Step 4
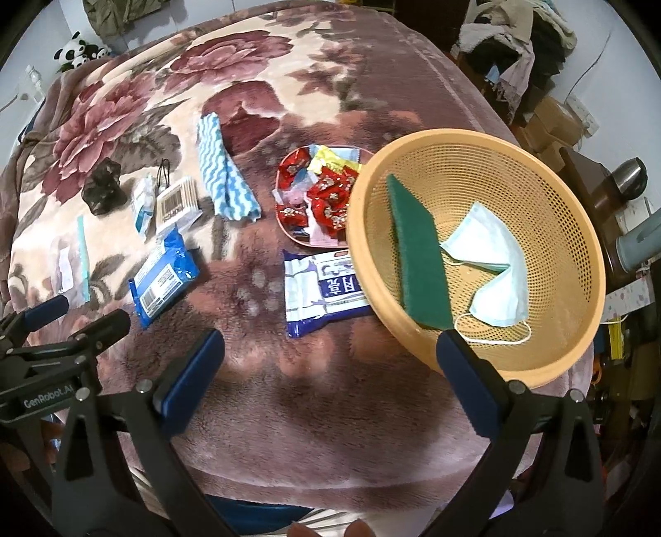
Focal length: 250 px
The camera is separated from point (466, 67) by 106.2 cm.
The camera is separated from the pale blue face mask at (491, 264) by 24.3 cm.
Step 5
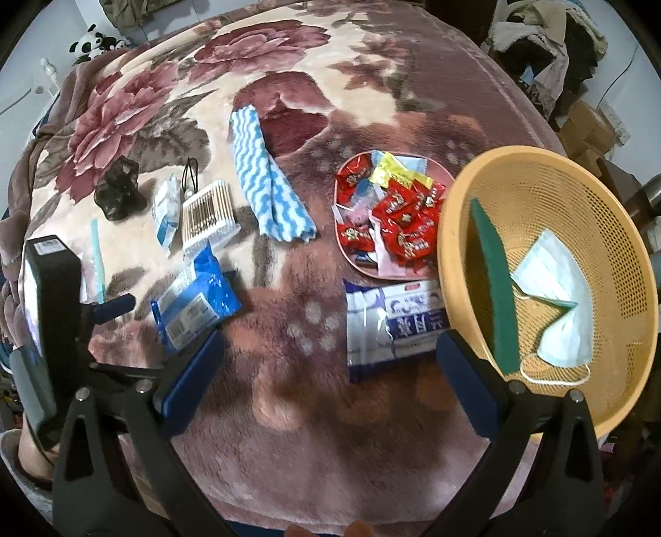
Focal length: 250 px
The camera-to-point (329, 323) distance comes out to 23.3 cm.
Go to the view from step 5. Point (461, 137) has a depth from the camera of 28.9 cm.
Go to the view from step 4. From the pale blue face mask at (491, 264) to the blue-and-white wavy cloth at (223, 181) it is 32.7 cm.
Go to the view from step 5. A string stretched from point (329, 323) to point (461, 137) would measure 30.4 cm.
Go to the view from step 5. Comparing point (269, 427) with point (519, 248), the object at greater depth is point (519, 248).
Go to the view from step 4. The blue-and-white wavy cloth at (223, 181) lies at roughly 27.7 cm from the camera.
